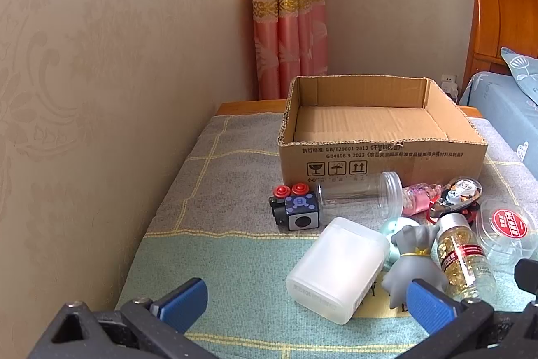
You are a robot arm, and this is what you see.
Q1. Which way should the wrist camera pan, left or right, to push the grey figurine out of the image soonest?
A1. left

Q2. If something is placed just left of the black cube toy in the picture, is it on the side of the black cube toy that faces the grey figurine?
A2. no

